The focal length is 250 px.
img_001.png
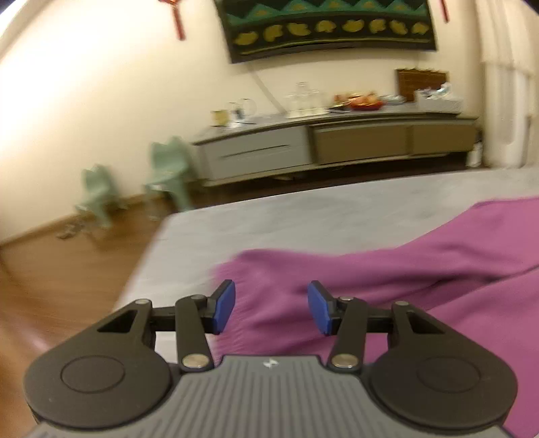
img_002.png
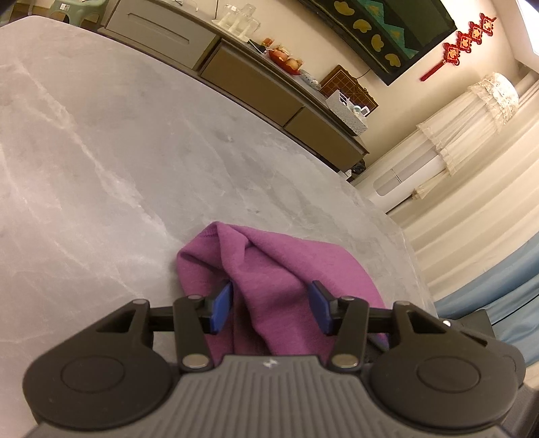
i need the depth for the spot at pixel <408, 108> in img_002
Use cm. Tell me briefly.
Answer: About 161 centimeters.
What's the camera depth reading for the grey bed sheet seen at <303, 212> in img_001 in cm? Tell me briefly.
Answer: The grey bed sheet seen at <303, 212> in img_001 sits about 48 centimeters away.
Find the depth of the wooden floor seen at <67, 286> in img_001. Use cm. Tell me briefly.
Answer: It's about 122 centimeters away.
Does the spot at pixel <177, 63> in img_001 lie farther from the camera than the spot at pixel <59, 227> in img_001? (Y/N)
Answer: N
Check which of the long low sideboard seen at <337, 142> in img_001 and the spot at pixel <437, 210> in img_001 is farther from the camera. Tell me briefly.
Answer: The long low sideboard seen at <337, 142> in img_001.
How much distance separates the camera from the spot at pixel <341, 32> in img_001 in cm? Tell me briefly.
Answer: The depth is 111 centimeters.
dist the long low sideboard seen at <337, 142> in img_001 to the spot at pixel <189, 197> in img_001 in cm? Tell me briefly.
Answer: Close to 105 centimeters.
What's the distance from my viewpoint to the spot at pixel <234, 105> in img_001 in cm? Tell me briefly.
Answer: The camera is 149 centimeters from the spot at pixel <234, 105> in img_001.
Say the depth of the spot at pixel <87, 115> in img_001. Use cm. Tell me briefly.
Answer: 145 centimeters from the camera.
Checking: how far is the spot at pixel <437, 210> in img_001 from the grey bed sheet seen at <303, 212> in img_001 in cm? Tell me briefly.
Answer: My estimate is 26 centimeters.
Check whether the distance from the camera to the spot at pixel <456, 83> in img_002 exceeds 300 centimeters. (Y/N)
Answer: N
